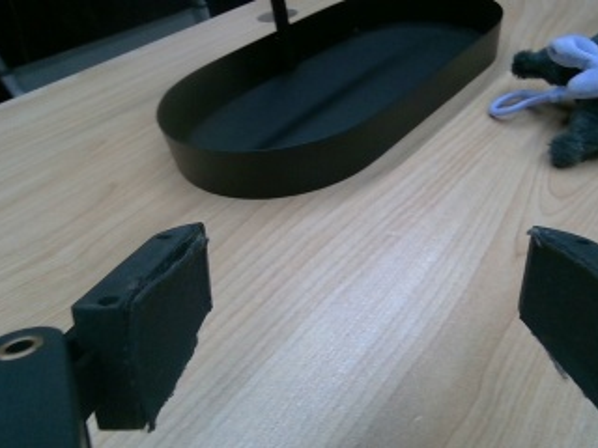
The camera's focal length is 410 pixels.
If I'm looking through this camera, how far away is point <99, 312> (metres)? 0.062 metres
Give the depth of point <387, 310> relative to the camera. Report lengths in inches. 6.3 inches
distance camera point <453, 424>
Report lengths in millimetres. 125 millimetres
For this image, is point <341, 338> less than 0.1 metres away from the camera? no
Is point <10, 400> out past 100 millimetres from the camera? no
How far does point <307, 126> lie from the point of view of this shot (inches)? 10.7 inches
